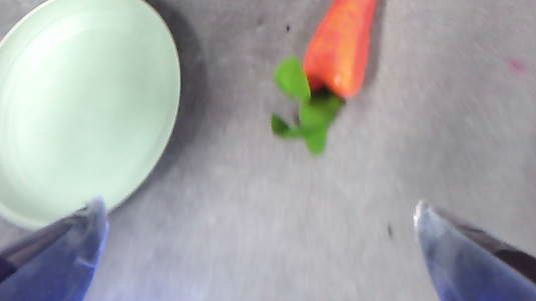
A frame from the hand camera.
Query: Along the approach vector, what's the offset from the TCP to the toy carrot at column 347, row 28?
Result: Roughly 187 millimeters
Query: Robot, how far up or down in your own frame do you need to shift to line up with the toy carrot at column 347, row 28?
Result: 25 millimeters up
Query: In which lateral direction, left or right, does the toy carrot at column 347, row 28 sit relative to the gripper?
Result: Right
